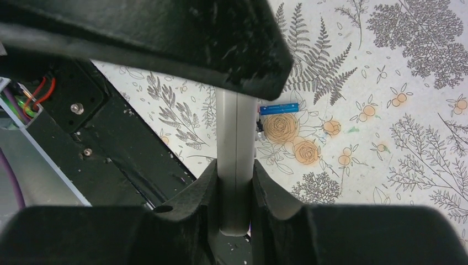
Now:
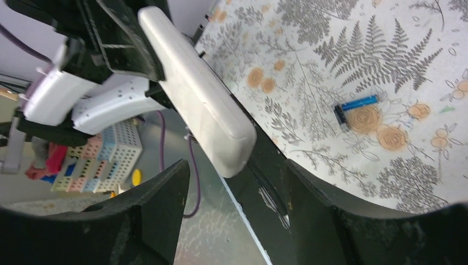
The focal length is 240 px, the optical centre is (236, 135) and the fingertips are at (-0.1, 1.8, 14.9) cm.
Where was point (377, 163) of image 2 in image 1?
[291, 177]
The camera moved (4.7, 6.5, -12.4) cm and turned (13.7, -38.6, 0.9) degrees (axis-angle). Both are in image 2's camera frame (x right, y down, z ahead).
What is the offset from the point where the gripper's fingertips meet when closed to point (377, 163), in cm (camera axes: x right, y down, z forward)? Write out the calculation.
Same point in image 1: (291, 177)
Lens distortion: small
Without the rotation = (291, 177) rotated by (-13.7, 38.6, -0.9) degrees = (565, 287)
Shift in x = 565 − 377 = 188 px
Pixels from centre = 565 − 236 = 329 px
Depth = (focal length × move right − pixels from centre × move ahead) ÷ shift = (240 × 4.7 − 329 × (-12.4)) ÷ 188 = (1128 − (-4079.6)) ÷ 188 = 5207.6 ÷ 188 = 27.7 cm
Right of the camera ≈ 16.5 cm
Down from the camera ≈ 3.3 cm
Offset = (right, down, depth) − fingertips = (16.5, 3.3, 27.7) − (-0.1, 1.8, 14.9) = (16.6, 1.5, 12.8) cm
Between the fingers? no
